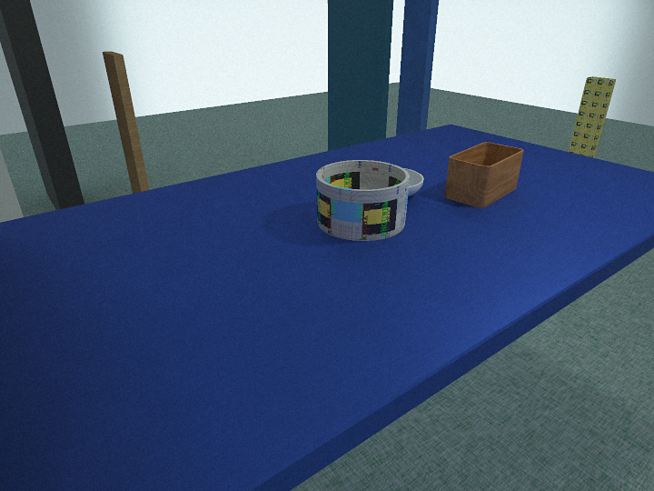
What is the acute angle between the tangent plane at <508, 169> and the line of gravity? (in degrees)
0 deg.
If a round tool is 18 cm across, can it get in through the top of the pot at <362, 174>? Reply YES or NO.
NO.
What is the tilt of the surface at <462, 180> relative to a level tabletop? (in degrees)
90 deg.
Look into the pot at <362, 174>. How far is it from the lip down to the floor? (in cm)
7 cm.
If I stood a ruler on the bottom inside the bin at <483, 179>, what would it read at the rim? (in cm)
6 cm.
